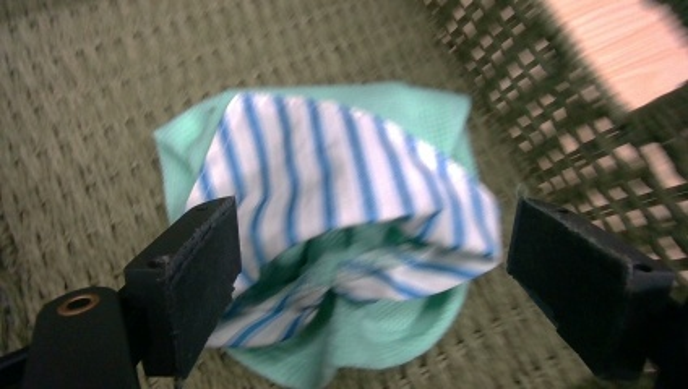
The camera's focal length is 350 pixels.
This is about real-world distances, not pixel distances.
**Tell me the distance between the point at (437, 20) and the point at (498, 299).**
164 mm

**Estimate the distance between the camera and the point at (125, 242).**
167 mm

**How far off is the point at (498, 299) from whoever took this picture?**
177 mm

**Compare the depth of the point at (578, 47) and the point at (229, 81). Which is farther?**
the point at (229, 81)

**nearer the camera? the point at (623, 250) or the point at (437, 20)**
the point at (623, 250)

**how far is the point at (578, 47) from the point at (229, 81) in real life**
168 mm

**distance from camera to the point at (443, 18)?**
204 mm

